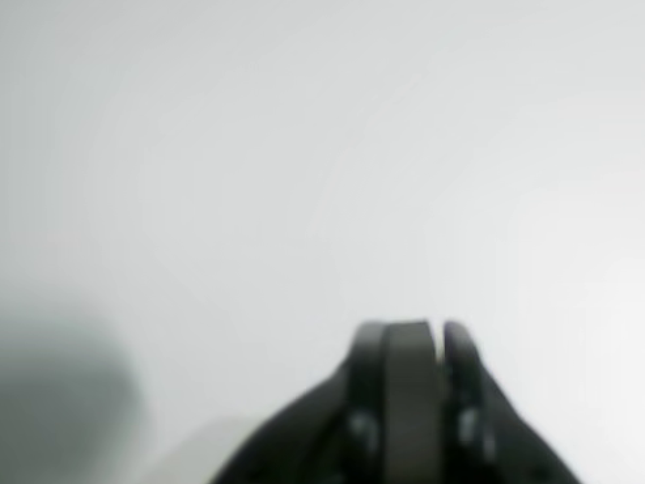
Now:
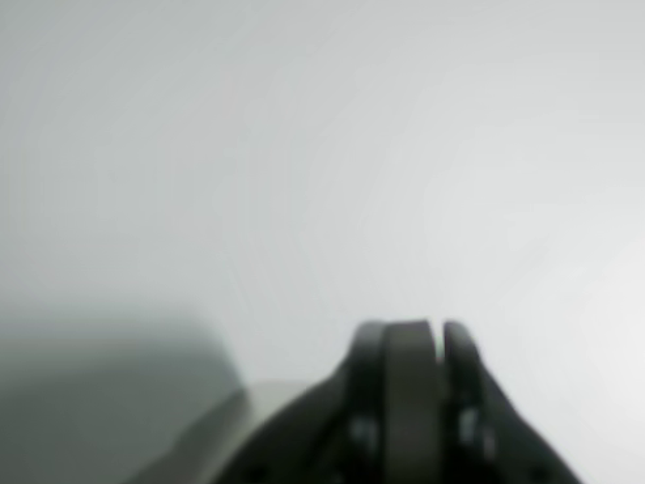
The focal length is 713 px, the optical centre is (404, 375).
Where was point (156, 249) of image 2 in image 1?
[353, 285]
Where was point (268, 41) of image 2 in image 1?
[454, 128]
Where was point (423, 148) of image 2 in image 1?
[572, 218]
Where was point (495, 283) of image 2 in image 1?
[625, 331]
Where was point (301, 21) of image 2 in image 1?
[481, 114]
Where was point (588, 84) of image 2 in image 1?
out of view
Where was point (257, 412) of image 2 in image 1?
hidden
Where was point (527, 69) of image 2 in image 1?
out of view
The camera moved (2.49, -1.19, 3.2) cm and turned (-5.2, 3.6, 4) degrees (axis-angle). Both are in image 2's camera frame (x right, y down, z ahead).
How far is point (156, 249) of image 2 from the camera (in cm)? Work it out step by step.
In image 1: (353, 285)
Lens distortion: small
Corrected for the turn = (353, 285) rotated by (5.2, -3.6, -4) degrees = (298, 223)
Shift in x = 298 - 156 = 142 px
Pixels from centre = 298 - 404 = -106 px
Depth = (focal length * move right - pixels from centre * move ahead) / shift = (713 * 2.49 - (-106) * 3.2) / 142 = (1775.37 - (-339.2)) / 142 = 2114.57 / 142 = 14.9 cm
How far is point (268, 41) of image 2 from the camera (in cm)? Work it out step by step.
In image 1: (454, 128)
Lens distortion: small
Corrected for the turn = (454, 128) rotated by (5.2, -3.6, -4) degrees = (390, 52)
Shift in x = 390 - 268 = 122 px
Pixels from centre = 390 - 404 = -14 px
Depth = (focal length * move right - pixels from centre * move ahead) / shift = (713 * 2.49 - (-14) * 3.2) / 122 = (1775.37 - (-44.8)) / 122 = 1820.17 / 122 = 14.9 cm
